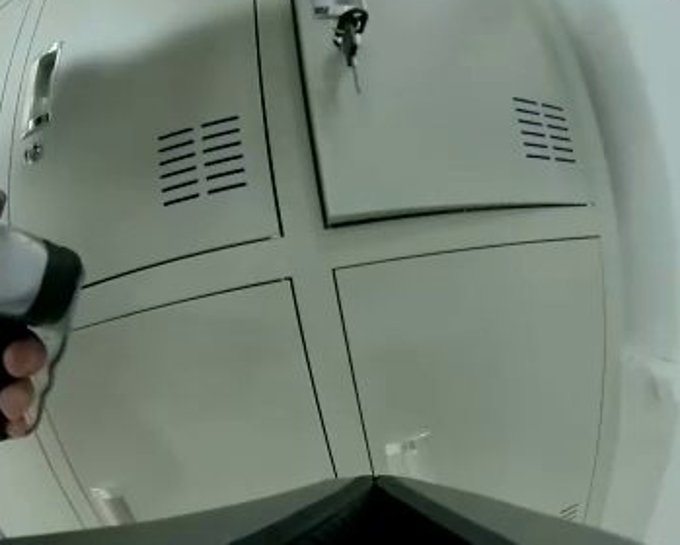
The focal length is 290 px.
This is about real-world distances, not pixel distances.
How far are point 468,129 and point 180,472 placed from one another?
37.0cm

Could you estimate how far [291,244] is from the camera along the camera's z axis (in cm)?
21.8

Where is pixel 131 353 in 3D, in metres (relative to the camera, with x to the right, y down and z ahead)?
(-0.168, 0.056, 0.209)

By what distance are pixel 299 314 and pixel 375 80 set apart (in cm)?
18.4

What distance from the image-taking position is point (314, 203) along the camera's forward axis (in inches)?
8.67

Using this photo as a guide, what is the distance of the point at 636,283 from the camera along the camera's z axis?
0.220 metres

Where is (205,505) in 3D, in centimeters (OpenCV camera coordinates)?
(-12.8, 19.6, 20.1)

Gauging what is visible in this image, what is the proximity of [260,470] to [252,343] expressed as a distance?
10.8 cm

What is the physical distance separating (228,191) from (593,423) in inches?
16.31

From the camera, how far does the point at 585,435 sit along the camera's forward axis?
0.218 metres

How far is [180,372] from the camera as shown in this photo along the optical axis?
0.687ft

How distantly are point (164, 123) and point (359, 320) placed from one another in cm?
21.9

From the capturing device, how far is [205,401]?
8.21 inches

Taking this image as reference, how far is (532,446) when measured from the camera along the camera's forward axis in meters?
0.215

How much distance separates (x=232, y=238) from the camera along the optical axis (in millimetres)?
217

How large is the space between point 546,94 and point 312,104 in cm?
21.7

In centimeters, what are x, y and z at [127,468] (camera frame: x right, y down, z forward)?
(-19.8, 16.0, 20.1)

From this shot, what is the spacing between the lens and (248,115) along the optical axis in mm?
221
